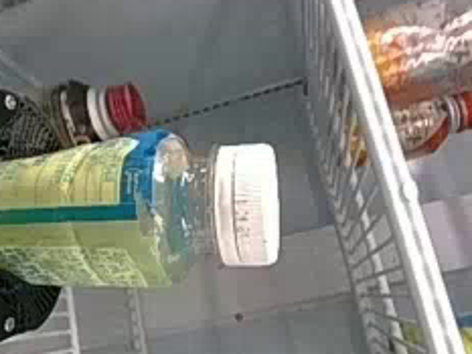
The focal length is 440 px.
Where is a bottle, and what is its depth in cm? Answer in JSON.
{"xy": [96, 215], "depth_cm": 13.5}
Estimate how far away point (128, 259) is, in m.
0.139
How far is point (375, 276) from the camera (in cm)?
35.5
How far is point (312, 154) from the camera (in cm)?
57.6
